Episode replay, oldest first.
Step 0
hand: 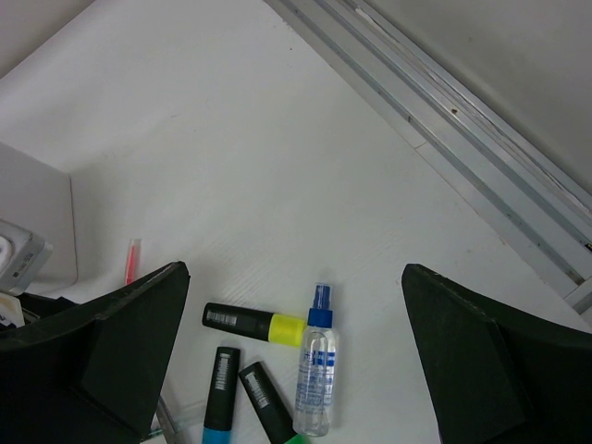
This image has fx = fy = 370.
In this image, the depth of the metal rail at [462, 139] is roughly 37.3 centimetres.
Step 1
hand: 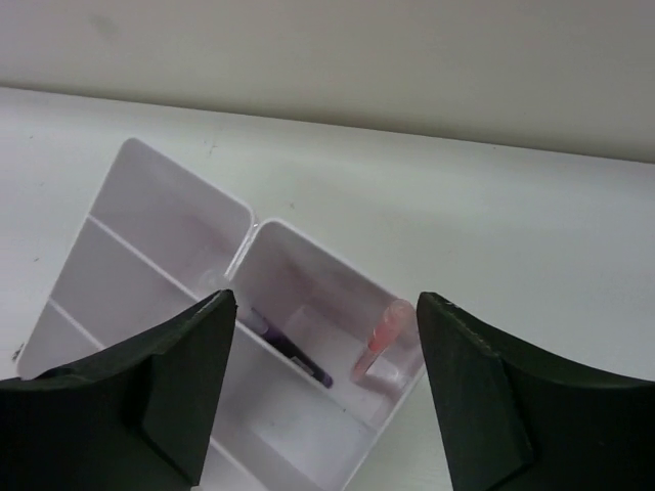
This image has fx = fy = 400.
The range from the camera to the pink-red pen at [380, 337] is 20.5 centimetres.
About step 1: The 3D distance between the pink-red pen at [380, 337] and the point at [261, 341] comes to 6.0 centimetres.
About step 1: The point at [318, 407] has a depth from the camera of 28.3 centimetres.
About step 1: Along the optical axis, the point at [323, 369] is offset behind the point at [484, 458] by 20.6 centimetres.
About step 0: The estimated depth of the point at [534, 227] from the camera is 34.0 centimetres.
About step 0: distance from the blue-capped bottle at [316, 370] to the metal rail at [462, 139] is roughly 27.0 centimetres
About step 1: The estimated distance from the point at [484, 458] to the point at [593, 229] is 31.3 centimetres.
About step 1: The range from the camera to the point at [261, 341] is 19.4 centimetres.
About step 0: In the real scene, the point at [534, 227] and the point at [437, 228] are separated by 9.1 centimetres, point to point.
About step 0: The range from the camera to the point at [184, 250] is 39.5 centimetres.
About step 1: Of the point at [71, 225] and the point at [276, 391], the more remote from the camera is the point at [71, 225].
